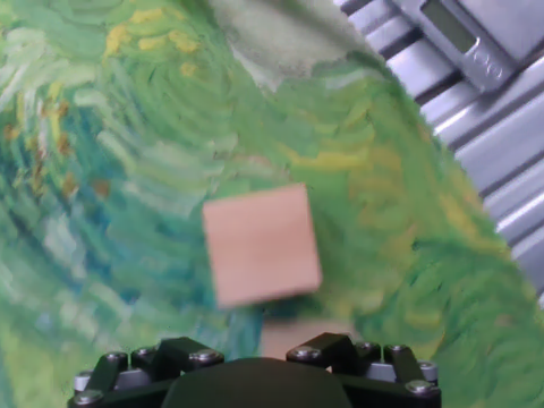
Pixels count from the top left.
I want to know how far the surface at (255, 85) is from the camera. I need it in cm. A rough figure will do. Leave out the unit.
32

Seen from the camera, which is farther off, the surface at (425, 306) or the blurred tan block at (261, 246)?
surface at (425, 306)

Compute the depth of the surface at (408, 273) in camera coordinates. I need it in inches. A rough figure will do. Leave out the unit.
13

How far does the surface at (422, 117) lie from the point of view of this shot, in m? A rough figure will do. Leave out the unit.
0.33

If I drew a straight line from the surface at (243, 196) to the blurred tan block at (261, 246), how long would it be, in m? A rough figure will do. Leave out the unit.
0.06

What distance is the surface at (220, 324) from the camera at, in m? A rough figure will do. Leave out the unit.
0.32

